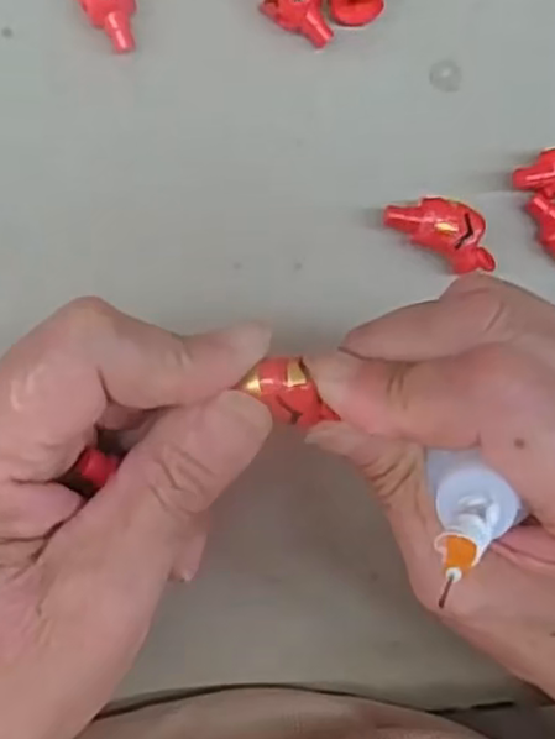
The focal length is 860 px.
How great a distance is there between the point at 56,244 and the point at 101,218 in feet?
0.055

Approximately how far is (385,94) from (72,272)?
0.389 feet

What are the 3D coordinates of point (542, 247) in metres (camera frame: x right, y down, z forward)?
(0.089, -0.041, 0.299)

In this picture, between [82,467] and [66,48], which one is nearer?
[82,467]

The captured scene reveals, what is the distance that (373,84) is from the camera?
0.956 ft

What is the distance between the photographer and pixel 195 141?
0.283m

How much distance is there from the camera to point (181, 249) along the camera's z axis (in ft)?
0.930

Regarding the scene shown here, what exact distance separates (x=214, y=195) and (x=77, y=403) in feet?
0.433

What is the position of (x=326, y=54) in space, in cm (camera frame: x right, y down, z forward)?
(1.6, -10.3, 29.0)

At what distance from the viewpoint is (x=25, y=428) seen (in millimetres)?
168

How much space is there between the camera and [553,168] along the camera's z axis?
0.287 meters

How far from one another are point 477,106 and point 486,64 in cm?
1.5

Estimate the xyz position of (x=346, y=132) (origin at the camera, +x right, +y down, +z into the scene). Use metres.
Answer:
(0.022, -0.077, 0.289)

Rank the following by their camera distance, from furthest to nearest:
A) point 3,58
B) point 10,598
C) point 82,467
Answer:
point 3,58 → point 82,467 → point 10,598

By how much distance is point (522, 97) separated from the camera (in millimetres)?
299

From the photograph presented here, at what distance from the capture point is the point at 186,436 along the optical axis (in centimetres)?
18.7

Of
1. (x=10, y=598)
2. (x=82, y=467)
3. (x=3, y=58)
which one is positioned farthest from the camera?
(x=3, y=58)

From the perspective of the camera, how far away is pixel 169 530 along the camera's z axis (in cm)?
18.3

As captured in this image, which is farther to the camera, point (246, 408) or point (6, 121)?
point (6, 121)

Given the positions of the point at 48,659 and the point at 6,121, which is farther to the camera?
the point at 6,121

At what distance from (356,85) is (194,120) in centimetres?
5.5

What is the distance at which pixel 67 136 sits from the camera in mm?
278

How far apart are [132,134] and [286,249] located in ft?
0.202
